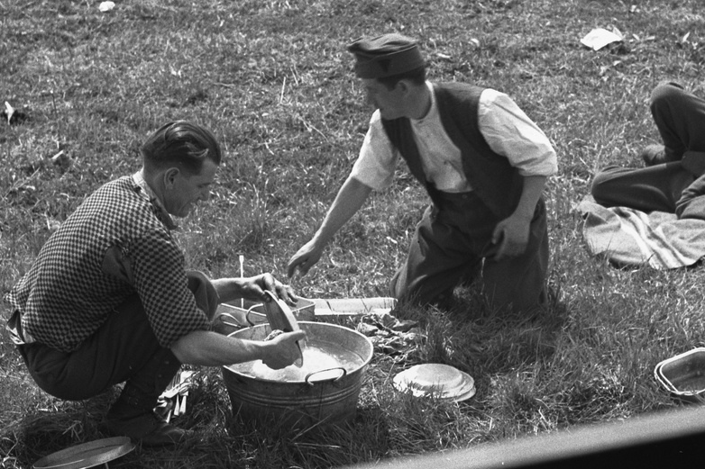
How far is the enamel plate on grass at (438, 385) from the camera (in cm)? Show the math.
Opposite edges: (393, 377), (475, 388)
Actual size ~ 29.0 cm
Size in the image = sqrt((475 - 393)**2 + (388 - 377)**2) = 83 px
Focal length ~ 1420 px
Distance from the camera = focal length * actual size / size in the image = 1420 * 29.0 / 83 = 496.1 cm
